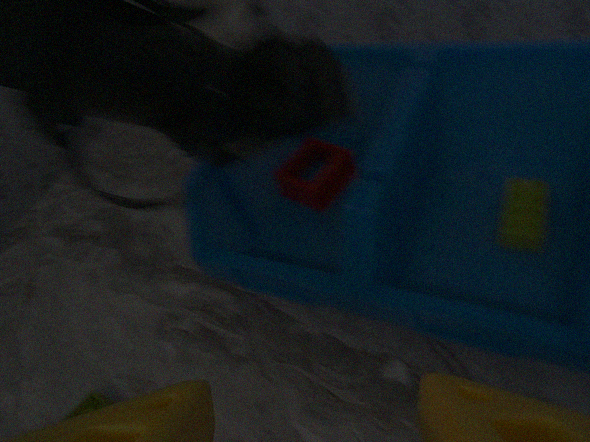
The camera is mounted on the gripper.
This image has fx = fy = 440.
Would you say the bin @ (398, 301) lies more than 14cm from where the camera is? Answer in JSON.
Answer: {"result": true}
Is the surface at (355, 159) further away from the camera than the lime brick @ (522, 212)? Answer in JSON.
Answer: {"result": true}
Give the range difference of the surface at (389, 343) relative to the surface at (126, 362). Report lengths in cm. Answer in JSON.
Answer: {"result_cm": -5.6}
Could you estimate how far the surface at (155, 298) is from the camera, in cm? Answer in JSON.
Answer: {"result_cm": 43.1}
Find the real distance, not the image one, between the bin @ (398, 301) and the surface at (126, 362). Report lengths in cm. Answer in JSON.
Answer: {"result_cm": 25.4}
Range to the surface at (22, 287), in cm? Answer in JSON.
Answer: {"result_cm": 49.5}
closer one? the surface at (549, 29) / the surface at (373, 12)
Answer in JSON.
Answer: {"result": "surface at (549, 29)"}
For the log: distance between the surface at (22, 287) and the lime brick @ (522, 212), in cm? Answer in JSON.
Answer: {"result_cm": 52.3}
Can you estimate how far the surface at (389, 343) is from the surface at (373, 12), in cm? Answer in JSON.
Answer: {"result_cm": 45.2}
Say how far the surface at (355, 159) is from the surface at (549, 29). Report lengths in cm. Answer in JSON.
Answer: {"result_cm": 29.1}
